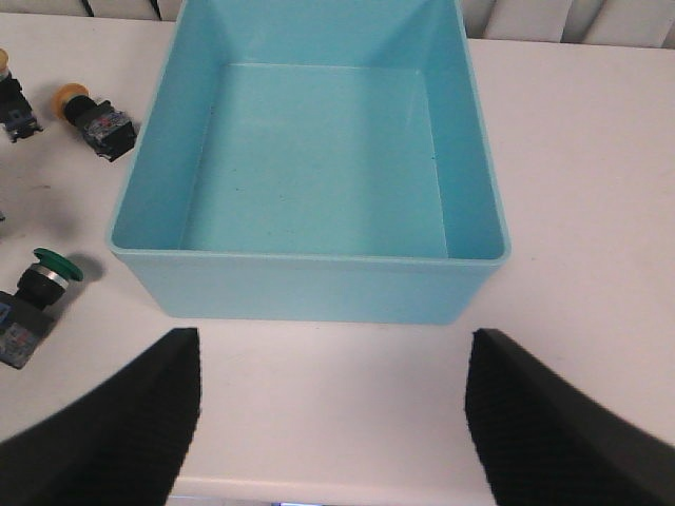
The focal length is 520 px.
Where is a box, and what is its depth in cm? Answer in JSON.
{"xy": [310, 181], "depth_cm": 45.7}
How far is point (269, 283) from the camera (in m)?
0.33
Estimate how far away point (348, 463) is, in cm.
33.3
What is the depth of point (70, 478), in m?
0.06
